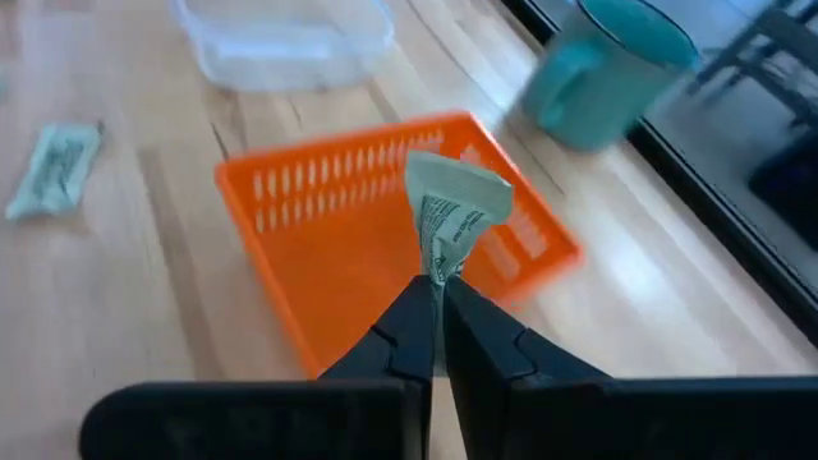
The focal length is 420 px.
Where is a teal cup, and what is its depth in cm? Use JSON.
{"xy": [620, 53], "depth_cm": 29.0}
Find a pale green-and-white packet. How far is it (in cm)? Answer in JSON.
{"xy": [462, 197], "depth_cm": 11.3}
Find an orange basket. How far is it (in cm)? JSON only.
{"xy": [313, 193], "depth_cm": 22.3}
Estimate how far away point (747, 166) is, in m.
2.29
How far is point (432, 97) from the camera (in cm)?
34.7
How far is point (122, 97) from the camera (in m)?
0.25
